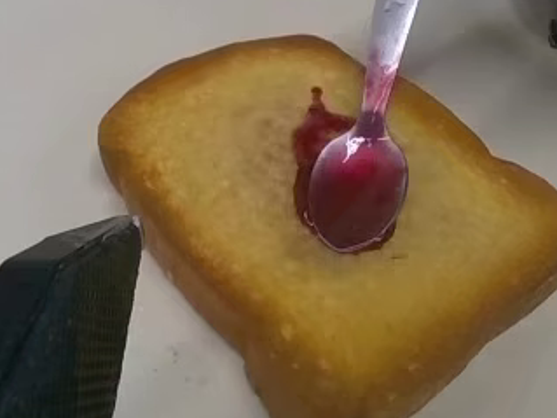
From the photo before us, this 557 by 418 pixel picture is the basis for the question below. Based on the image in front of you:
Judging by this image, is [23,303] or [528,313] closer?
[23,303]

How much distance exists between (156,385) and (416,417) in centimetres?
6.8

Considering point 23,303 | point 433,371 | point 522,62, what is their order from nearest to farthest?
1. point 23,303
2. point 433,371
3. point 522,62

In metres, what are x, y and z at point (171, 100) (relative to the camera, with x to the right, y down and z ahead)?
(-0.034, -0.035, 0.223)

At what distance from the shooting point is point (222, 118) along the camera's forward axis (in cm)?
21.9

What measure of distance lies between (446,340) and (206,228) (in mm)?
68

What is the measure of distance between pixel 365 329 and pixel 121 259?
8.8 cm

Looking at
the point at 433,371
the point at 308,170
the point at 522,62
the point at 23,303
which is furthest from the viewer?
the point at 522,62

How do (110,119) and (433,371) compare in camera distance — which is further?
(110,119)

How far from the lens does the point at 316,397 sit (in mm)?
157

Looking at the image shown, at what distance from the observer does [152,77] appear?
234 millimetres

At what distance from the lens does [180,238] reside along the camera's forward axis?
18.6 centimetres

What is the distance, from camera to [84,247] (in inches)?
3.20

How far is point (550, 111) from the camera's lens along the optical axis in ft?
0.90

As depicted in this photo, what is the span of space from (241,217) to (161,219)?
2.2 cm

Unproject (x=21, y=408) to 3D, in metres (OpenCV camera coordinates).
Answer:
(-0.023, 0.018, 0.066)

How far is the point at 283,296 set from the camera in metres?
0.17

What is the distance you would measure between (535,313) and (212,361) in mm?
97

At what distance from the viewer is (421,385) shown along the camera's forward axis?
168 mm

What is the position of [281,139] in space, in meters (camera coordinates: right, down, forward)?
(0.001, -0.022, 0.215)

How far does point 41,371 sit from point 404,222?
5.44 inches

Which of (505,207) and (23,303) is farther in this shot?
(505,207)

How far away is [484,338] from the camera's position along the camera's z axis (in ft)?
0.60
